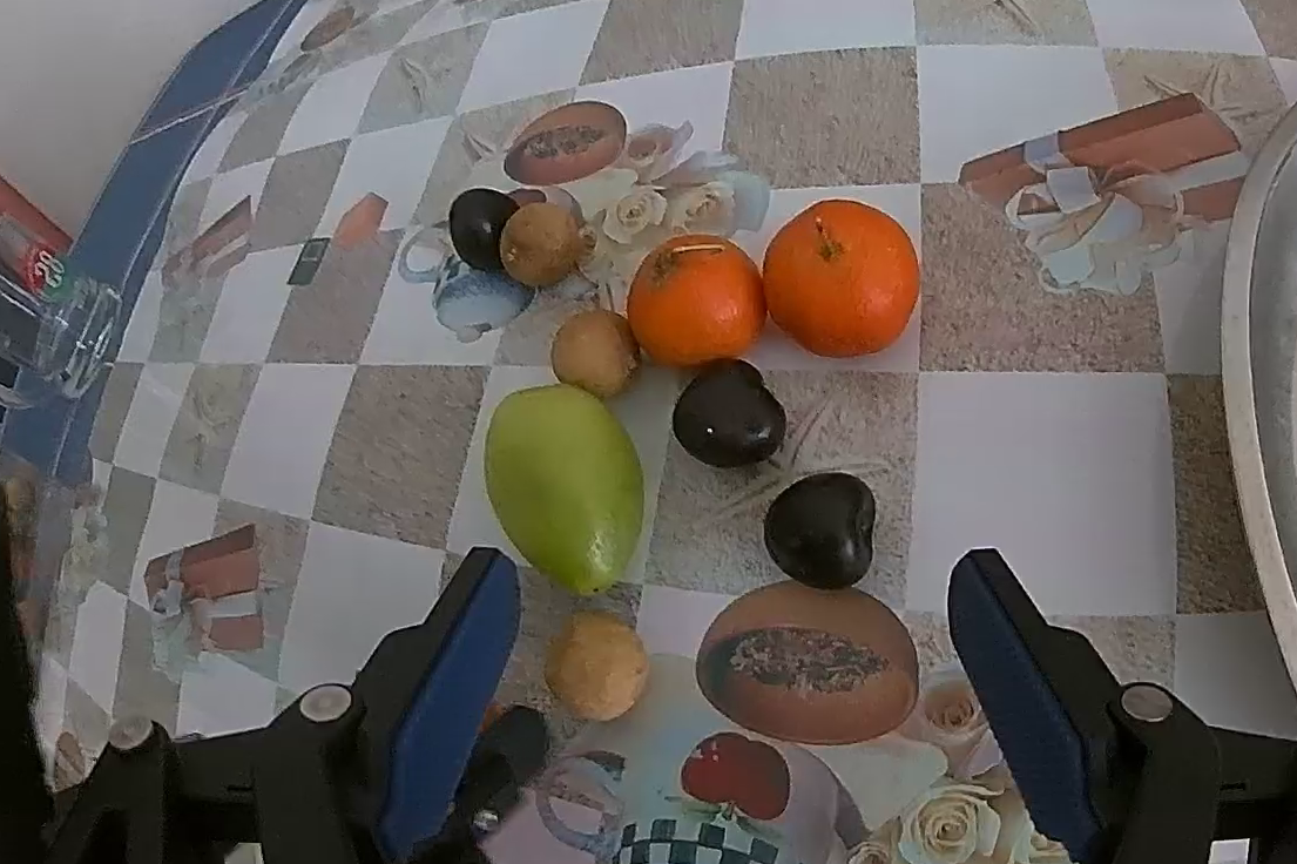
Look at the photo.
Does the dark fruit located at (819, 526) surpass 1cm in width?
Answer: Yep
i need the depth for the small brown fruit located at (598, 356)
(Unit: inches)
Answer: 7.4in
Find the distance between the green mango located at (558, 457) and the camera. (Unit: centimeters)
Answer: 16.2cm
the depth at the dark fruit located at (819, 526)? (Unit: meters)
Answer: 0.154m
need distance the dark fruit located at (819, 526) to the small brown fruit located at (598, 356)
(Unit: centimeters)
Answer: 7.4cm
